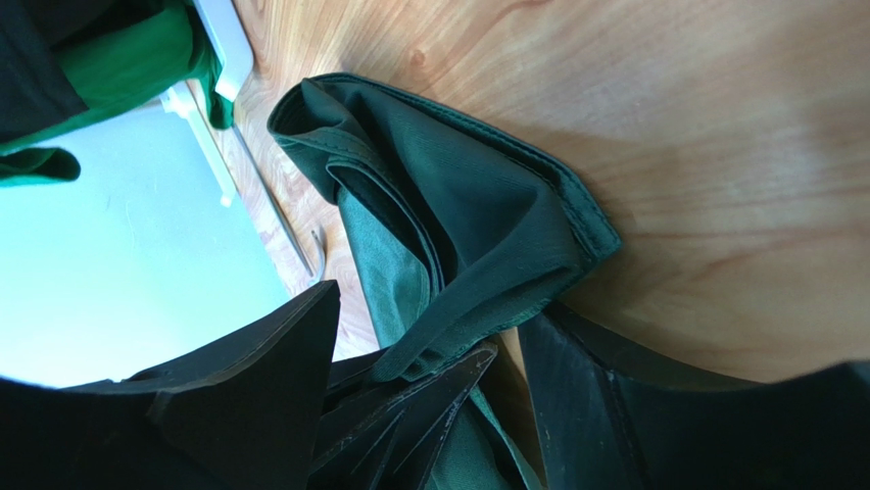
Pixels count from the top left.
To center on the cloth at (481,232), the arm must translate right.
